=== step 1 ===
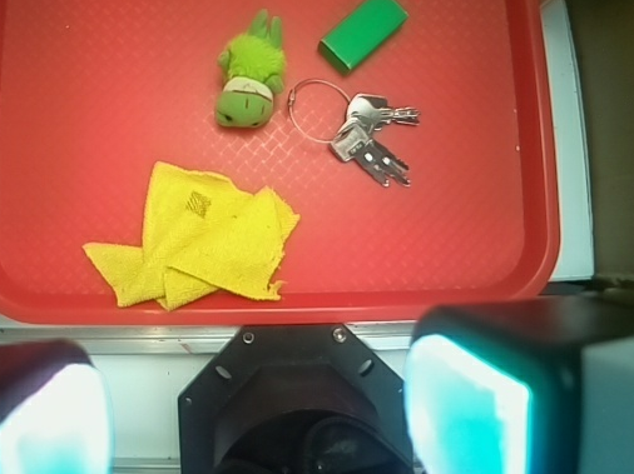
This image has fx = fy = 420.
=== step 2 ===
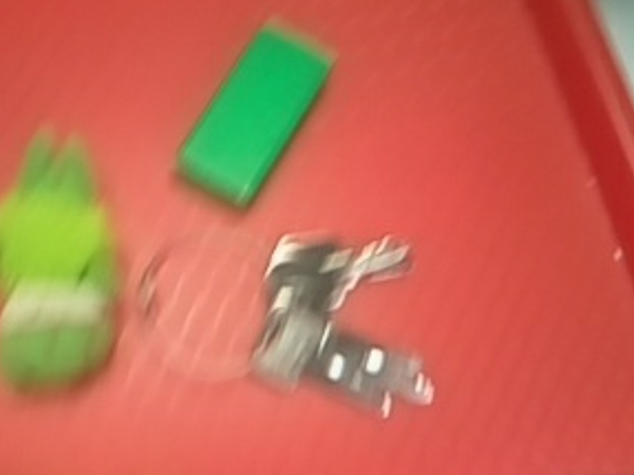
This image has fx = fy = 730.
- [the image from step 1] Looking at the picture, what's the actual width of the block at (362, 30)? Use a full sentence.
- The real width of the block at (362, 30) is roughly 30 mm.
